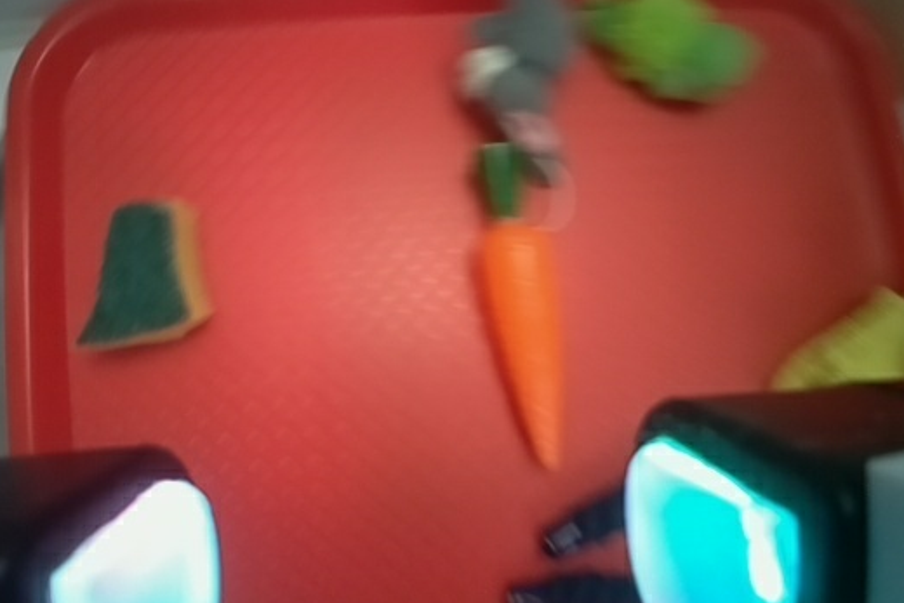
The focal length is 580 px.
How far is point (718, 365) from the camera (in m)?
0.250
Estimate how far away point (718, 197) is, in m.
0.260
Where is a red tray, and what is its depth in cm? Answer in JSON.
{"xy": [336, 412], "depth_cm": 23.2}
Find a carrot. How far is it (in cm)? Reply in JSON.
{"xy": [517, 256], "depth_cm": 22.5}
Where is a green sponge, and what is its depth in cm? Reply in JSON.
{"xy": [153, 299], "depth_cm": 20.4}
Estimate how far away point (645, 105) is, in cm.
26.3
